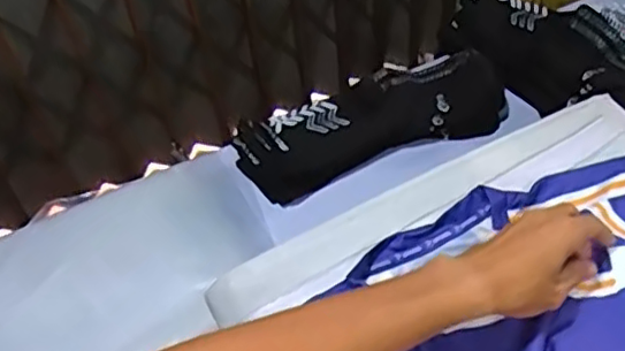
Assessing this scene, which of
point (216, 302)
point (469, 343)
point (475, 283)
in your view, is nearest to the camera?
point (475, 283)

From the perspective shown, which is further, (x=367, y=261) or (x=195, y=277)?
(x=195, y=277)

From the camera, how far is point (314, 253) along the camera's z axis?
61.9 centimetres

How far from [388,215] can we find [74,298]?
14.11 inches

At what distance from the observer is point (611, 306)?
557mm

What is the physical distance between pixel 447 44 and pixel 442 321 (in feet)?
1.85

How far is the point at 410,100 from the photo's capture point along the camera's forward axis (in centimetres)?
82.4

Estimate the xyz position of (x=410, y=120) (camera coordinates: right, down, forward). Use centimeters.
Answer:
(11.7, -6.6, 82.7)

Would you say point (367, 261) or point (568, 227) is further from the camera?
point (367, 261)

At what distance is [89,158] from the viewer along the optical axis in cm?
195.3

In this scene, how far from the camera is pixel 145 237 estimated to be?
0.80 metres

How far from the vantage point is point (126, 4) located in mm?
1709

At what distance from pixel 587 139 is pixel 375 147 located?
0.25m

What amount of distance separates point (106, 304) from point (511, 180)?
447mm

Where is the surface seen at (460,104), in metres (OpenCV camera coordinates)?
(0.180, -0.087, 0.839)

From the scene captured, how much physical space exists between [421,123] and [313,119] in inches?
5.16

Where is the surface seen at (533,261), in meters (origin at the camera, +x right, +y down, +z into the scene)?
(0.164, 0.064, 0.506)

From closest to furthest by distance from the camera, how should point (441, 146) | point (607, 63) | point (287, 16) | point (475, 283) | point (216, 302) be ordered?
1. point (475, 283)
2. point (216, 302)
3. point (607, 63)
4. point (441, 146)
5. point (287, 16)

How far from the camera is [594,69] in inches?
30.52

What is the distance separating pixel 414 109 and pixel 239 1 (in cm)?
112.8

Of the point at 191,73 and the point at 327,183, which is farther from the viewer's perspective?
the point at 191,73

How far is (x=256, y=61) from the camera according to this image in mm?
1999

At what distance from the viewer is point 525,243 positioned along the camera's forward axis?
1.678ft
